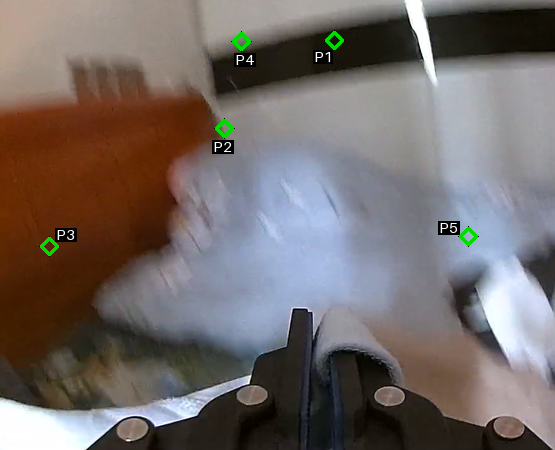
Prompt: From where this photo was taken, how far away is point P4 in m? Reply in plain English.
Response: It's 1.81 m away.

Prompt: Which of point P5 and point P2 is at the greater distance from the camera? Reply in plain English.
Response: Point P2 sits farther back.

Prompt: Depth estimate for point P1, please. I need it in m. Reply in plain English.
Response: 1.64 m, roughly.

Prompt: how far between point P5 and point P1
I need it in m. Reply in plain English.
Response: I'd say 1.14 m.

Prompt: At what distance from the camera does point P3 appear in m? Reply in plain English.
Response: It's roughly 0.86 m from the lens.

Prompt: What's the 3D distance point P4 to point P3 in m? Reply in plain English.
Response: It comes to 1.43 m.

